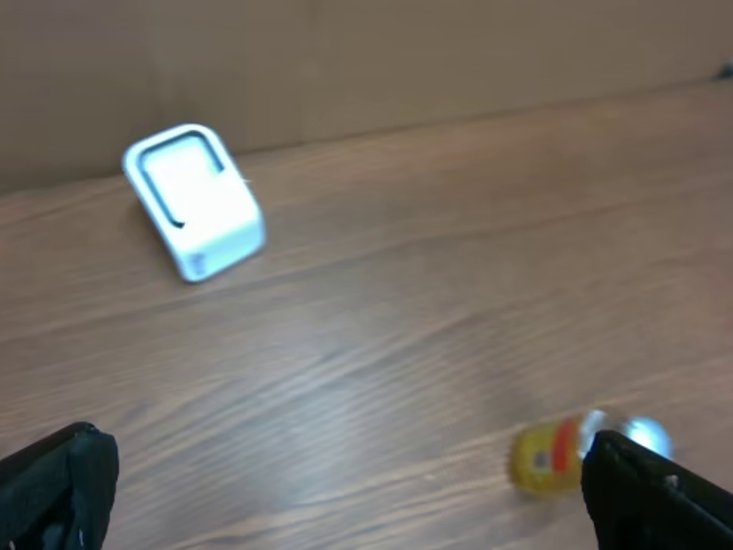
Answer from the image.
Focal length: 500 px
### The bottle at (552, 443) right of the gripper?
Yes

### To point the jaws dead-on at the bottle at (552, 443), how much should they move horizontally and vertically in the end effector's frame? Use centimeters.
Right 16.8 centimeters and down 22.8 centimeters

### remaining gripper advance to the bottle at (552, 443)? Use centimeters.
Roughly 23.1 centimeters

